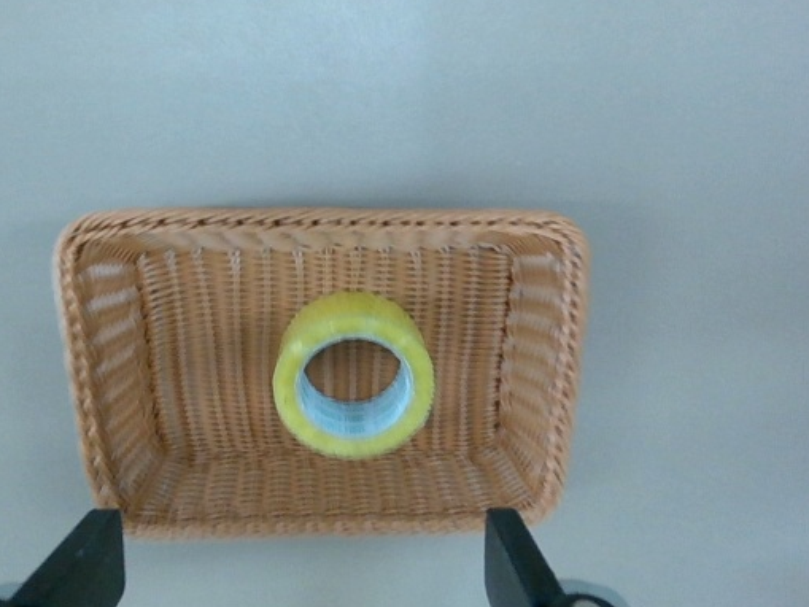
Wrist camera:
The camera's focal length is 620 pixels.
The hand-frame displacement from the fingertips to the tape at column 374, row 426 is 1.2 inches right, 2.5 inches down and 11.2 inches forward.
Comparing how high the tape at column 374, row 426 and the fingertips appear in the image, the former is higher.
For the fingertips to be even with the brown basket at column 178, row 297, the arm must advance 11.6 inches.
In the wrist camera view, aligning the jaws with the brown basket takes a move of 4.4 inches left and 1.2 inches up.
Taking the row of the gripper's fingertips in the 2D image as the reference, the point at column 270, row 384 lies above it.
